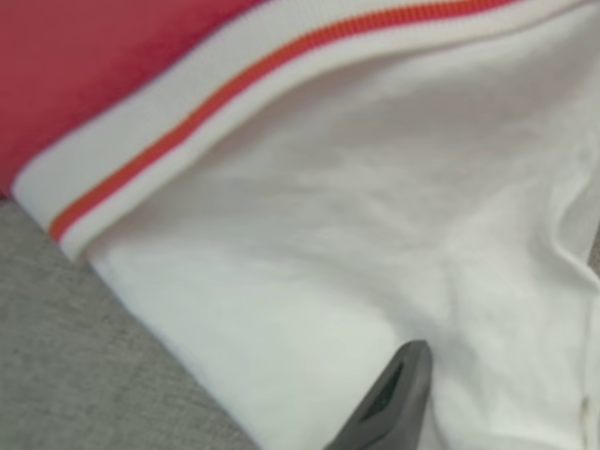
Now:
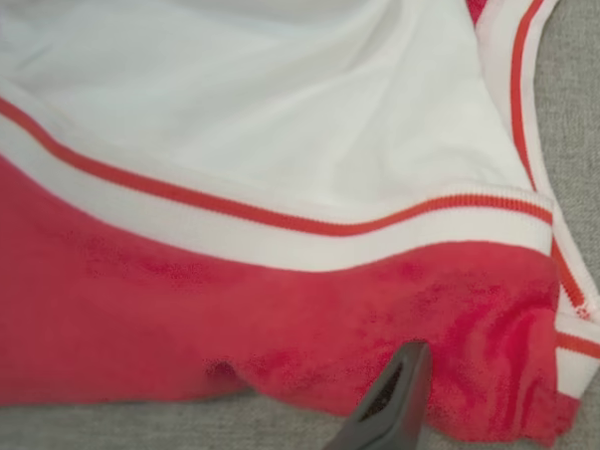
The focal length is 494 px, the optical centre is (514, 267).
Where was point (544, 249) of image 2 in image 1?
moved
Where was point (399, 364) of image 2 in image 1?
on the gripper
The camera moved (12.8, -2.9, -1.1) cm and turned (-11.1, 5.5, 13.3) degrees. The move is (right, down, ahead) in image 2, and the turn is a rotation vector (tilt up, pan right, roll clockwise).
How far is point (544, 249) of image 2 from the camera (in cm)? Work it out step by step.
Same point in image 1: it moved, so can't triangulate
Estimated depth ~ 10.5 cm
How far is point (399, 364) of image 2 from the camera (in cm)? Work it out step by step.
Same point in image 1: it moves with the camera, so can't triangulate
Estimated depth ~ 9.2 cm
